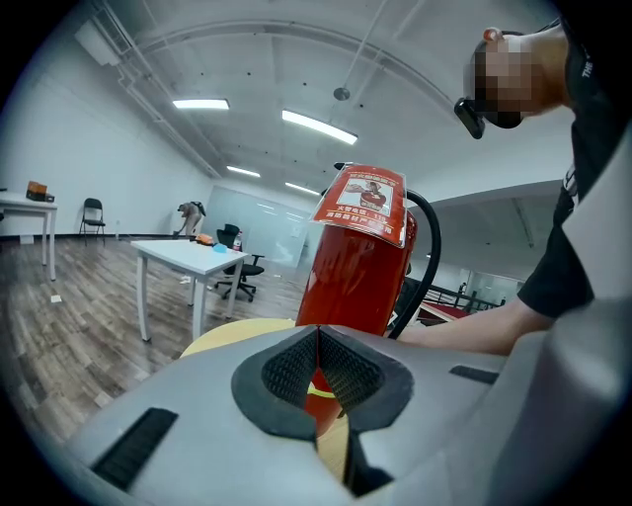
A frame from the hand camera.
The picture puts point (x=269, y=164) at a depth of 529 centimetres.
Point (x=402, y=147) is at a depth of 263 centimetres.
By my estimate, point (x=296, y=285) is 368 centimetres from the camera.
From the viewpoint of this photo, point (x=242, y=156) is 489 centimetres away.
